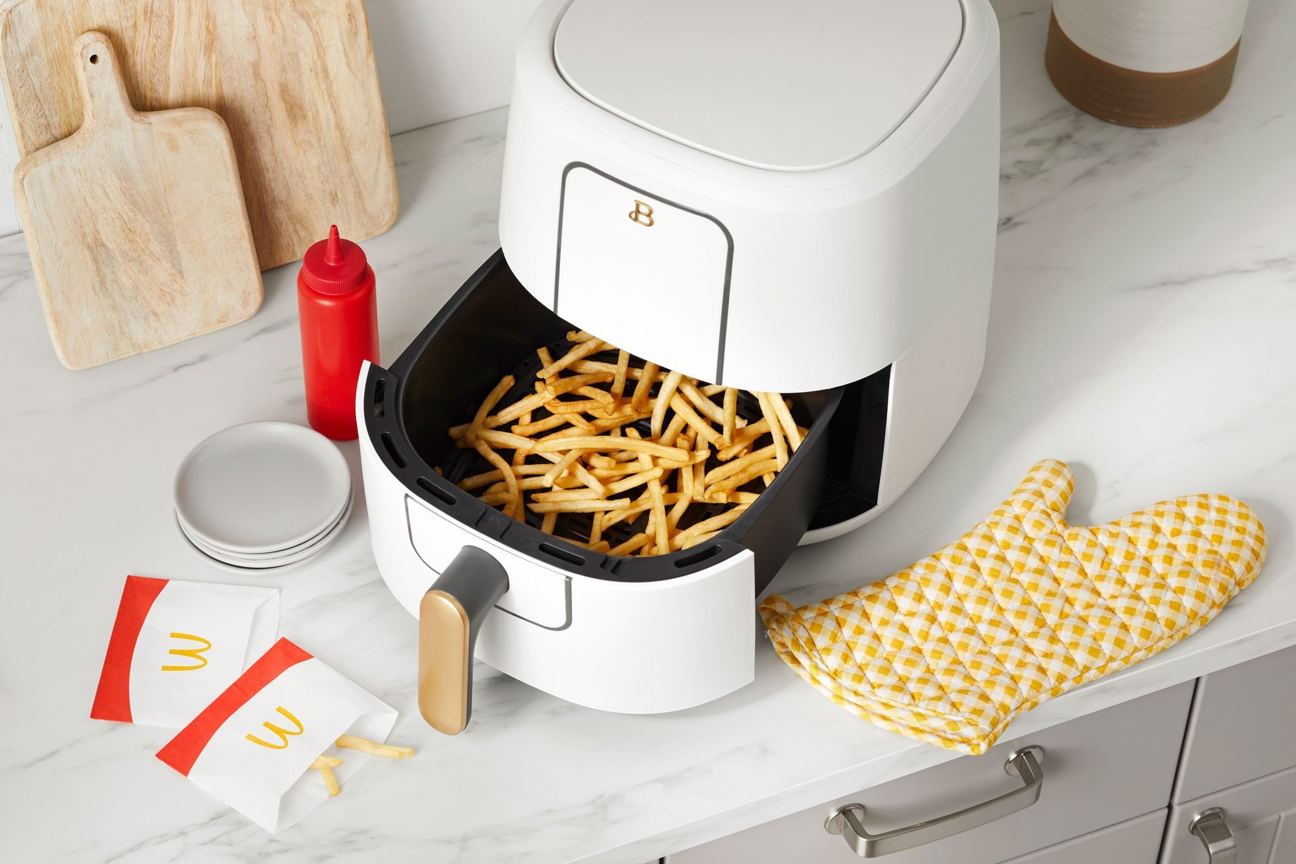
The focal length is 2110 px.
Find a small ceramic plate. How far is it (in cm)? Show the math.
Location: (262, 488)
Edges: (175, 500), (350, 475)
Apparent size = √((350 - 175)² + (500 - 475)²) = 177 px
Real size ≈ 11.2 cm
Depth = focal length × real size / apparent size = 2110 × 11.2 / 177 = 133.5 cm
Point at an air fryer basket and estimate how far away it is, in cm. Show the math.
Location: (504, 349)
Edges: (372, 369), (803, 532)
Apparent size = √((803 - 372)² + (532 - 369)²) = 461 px
Real size ≈ 27.5 cm
Depth = focal length × real size / apparent size = 2110 × 27.5 / 461 = 125.9 cm
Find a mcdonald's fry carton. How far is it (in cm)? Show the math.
Location: (277, 735)
Edges: (189, 777), (370, 694)
Apparent size = √((370 - 189)² + (777 - 694)²) = 199 px
Real size ≈ 11.7 cm
Depth = focal length × real size / apparent size = 2110 × 11.7 / 199 = 124.1 cm
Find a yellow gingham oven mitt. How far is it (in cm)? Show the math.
Location: (1017, 611)
Edges: (803, 677), (1262, 533)
Apparent size = √((1262 - 803)² + (677 - 533)²) = 481 px
Real size ≈ 28.7 cm
Depth = focal length × real size / apparent size = 2110 × 28.7 / 481 = 125.9 cm
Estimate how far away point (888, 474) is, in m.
1.284
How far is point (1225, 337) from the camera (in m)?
1.442
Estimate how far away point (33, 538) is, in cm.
133.0
